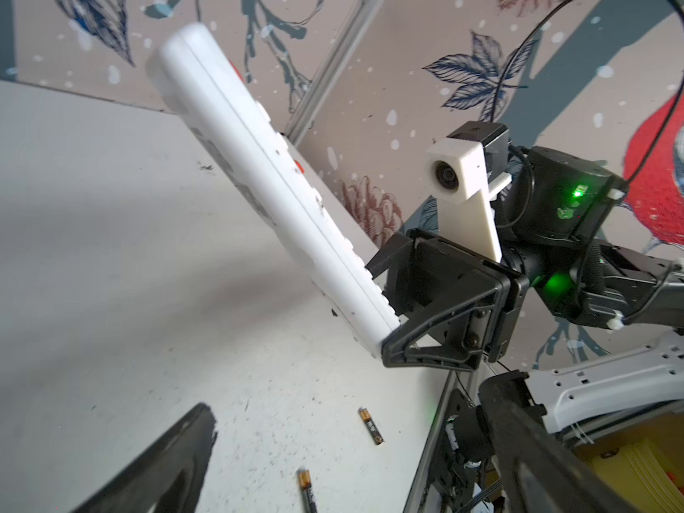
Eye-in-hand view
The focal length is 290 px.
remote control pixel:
<255, 178>
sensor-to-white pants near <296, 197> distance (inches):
Not in this picture.
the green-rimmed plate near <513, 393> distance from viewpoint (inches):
Not in the image.
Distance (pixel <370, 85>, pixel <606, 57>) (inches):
18.7
